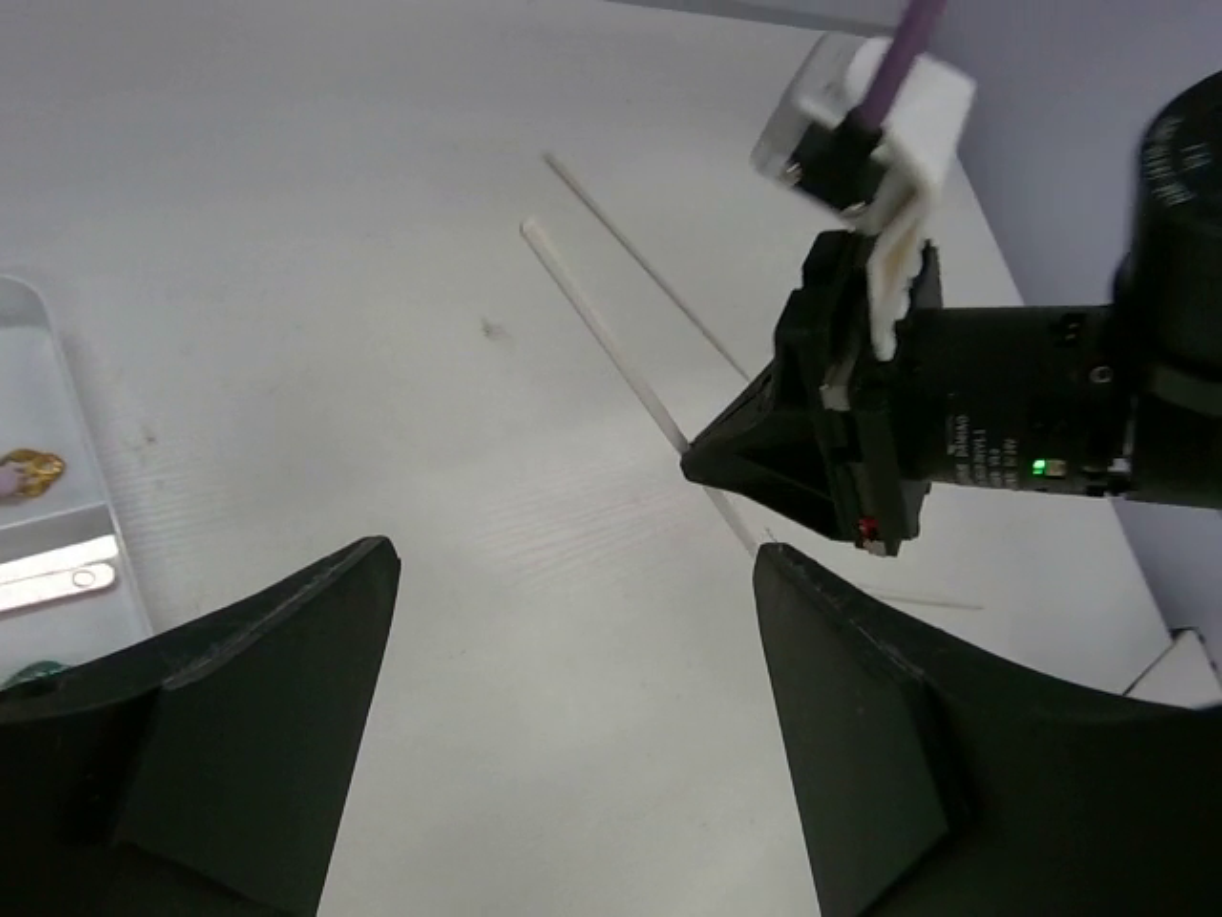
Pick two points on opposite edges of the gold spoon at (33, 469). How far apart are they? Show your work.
Real size ≈ 2.2 cm
Edges: (33, 449), (33, 499)
Size in pixels = 499 − 449 = 50 px
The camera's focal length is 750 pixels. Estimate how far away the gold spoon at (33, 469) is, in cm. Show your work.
Depth = focal length × real size / size in pixels = 750 × 2.2 / 50 = 33.0 cm
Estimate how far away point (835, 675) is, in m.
0.101
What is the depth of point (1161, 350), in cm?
17.6
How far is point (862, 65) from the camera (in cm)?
17.2
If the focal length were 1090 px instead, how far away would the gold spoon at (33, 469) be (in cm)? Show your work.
Depth = focal length × real size / size in pixels = 1090 × 2.2 / 50 = 48.0 cm
